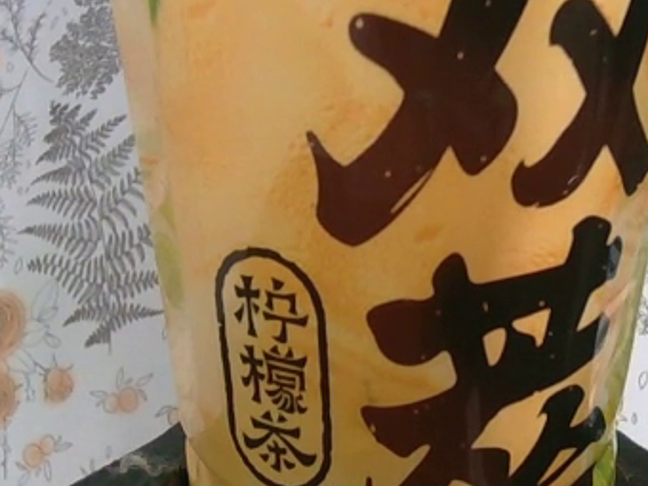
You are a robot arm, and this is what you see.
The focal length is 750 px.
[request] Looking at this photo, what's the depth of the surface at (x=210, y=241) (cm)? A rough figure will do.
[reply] 7 centimeters.
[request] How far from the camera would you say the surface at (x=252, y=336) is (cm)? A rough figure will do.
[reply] 7 centimeters.
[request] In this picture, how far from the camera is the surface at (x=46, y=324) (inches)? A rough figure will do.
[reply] 17 inches.
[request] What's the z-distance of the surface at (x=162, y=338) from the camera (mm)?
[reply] 401 millimeters.
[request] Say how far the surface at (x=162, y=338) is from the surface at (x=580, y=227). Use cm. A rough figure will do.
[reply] 36 centimeters.
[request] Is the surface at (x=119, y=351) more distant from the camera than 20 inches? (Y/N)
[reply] N.
